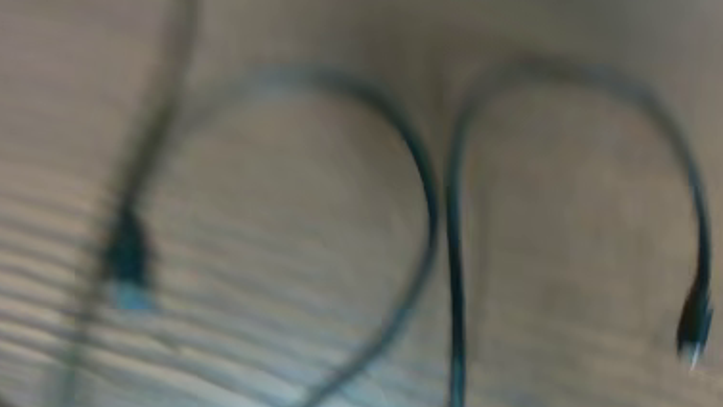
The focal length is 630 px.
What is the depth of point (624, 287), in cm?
27.5
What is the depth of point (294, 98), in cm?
26.1
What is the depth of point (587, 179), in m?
0.272
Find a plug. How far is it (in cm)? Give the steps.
Pixel: (697, 311)
Edge pixels: (685, 359), (704, 285)
Apparent size = √((704 - 685)² + (359 - 285)²) = 76 px
Physical size ≈ 3.4 cm
Distance = focal length × physical size / apparent size = 630 × 3.4 / 76 = 28.2 cm
